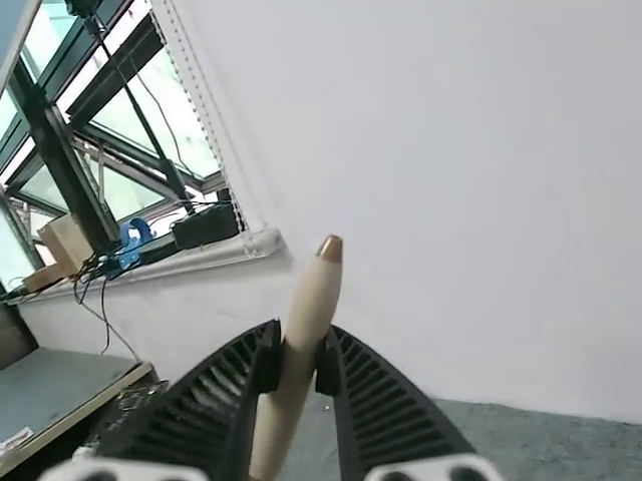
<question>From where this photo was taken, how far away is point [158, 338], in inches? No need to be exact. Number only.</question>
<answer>43</answer>
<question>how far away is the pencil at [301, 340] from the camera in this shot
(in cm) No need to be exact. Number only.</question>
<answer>12</answer>
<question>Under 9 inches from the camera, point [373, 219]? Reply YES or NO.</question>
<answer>NO</answer>
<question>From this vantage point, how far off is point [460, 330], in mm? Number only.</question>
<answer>528</answer>
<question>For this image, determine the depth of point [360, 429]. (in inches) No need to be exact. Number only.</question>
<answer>3</answer>
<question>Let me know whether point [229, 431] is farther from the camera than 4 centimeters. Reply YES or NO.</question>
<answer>YES</answer>
